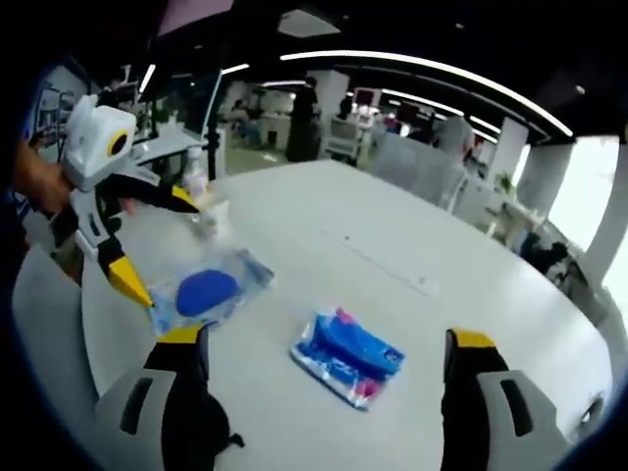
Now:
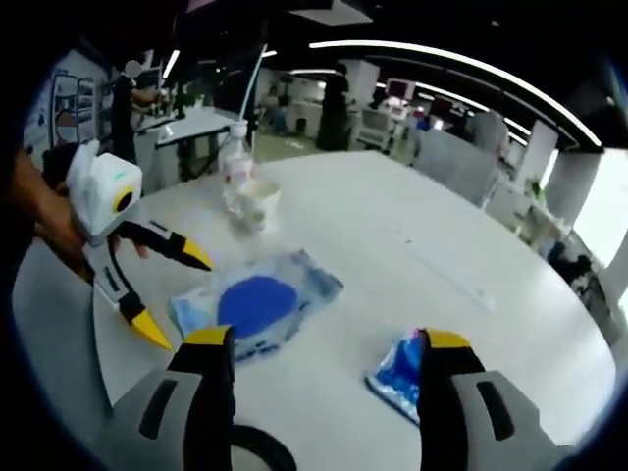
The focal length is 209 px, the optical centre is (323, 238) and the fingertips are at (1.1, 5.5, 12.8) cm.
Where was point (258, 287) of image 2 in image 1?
[207, 278]
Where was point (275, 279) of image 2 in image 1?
[221, 271]
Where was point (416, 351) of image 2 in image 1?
[336, 327]
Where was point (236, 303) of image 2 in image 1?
[190, 291]
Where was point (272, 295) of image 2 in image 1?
[217, 284]
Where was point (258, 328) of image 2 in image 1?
[203, 309]
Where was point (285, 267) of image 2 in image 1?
[229, 262]
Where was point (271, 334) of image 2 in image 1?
[213, 313]
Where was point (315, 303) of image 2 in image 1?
[251, 289]
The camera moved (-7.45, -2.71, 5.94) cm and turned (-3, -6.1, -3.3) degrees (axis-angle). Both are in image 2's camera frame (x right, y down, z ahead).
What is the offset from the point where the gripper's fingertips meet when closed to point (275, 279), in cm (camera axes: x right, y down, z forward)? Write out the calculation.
Same point in image 1: (221, 271)
Lens distortion: too large to triangulate
Depth by eye: about 28.1 cm
Right of the camera: about -6.7 cm
Down from the camera: about 5.6 cm
From the fingertips = (right, down, depth) - fingertips = (-6.7, 5.6, 28.1) - (1.1, 5.5, 12.8) = (-7.8, 0.1, 15.3) cm
Between the fingers? no
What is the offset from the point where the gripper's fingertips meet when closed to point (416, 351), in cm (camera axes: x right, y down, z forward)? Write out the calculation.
Same point in image 1: (336, 327)
Lens distortion: too large to triangulate
Depth by eye: about 20.3 cm
Right of the camera: about 11.0 cm
Down from the camera: about 13.4 cm
From the fingertips = (right, down, depth) - fingertips = (11.0, 13.4, 20.3) - (1.1, 5.5, 12.8) = (9.9, 7.9, 7.5) cm
Between the fingers? no
